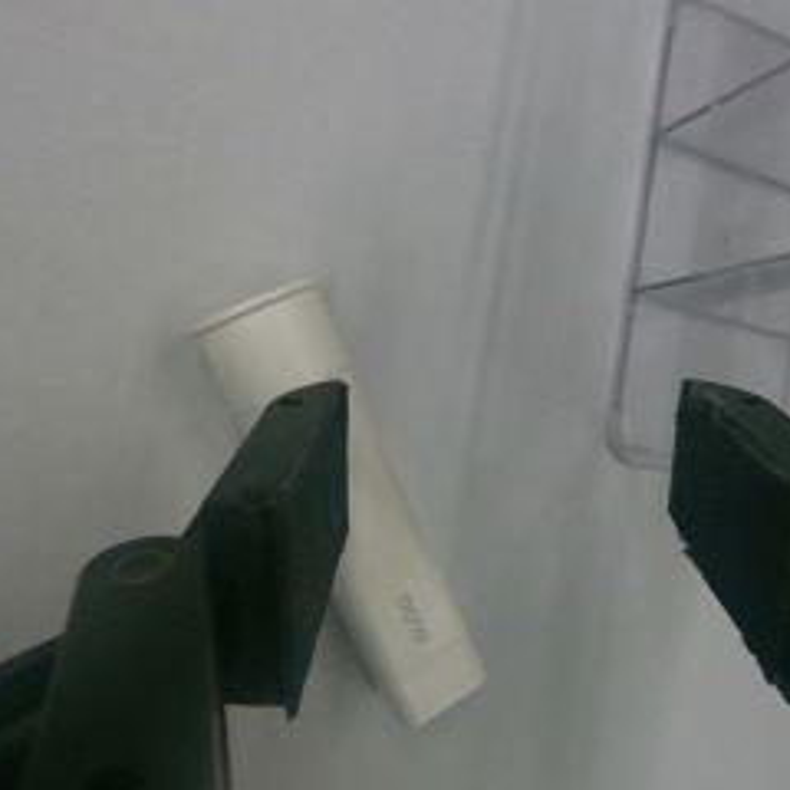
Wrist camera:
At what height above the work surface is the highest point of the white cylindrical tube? 0.025 meters
